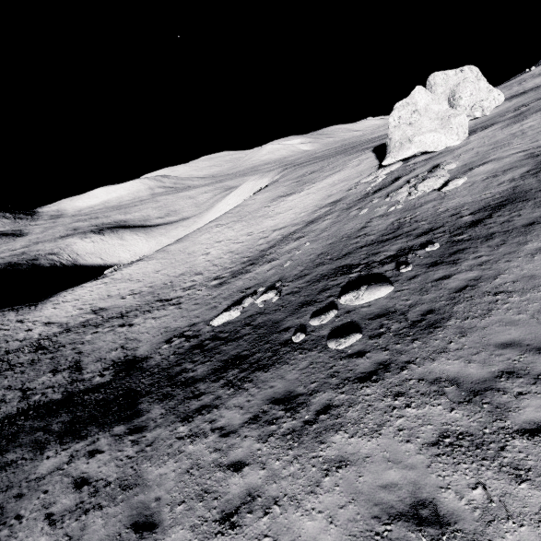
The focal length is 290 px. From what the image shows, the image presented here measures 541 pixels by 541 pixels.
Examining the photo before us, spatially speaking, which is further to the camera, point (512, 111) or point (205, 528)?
point (512, 111)

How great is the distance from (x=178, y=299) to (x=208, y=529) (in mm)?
23803

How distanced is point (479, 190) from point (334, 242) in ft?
27.6

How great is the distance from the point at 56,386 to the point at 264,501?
1955 centimetres

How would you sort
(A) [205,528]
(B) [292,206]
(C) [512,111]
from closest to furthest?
(A) [205,528]
(C) [512,111]
(B) [292,206]

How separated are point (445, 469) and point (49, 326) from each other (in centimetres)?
4024

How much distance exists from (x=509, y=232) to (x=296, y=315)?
8333 mm

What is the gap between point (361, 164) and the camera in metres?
40.1

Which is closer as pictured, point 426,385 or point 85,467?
point 426,385

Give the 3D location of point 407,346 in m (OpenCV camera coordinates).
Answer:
(3.55, 1.96, 7.59)

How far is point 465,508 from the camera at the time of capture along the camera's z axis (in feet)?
13.8

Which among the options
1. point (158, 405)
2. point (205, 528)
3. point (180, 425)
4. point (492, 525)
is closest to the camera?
point (492, 525)

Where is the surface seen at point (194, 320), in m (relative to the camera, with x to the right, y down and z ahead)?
(-5.26, 3.48, 20.46)

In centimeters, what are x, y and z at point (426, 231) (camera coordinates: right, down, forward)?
(733, -181, 1391)

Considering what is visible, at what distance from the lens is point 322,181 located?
42940 mm

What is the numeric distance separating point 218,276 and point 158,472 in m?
22.3

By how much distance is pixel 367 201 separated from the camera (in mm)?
25017

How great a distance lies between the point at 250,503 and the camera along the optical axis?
583 cm

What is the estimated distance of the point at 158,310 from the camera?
90.6ft

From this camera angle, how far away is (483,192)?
14.6 meters

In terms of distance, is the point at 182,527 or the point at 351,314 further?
the point at 351,314

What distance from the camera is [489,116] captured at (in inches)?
1232

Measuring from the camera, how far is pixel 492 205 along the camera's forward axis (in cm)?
1287
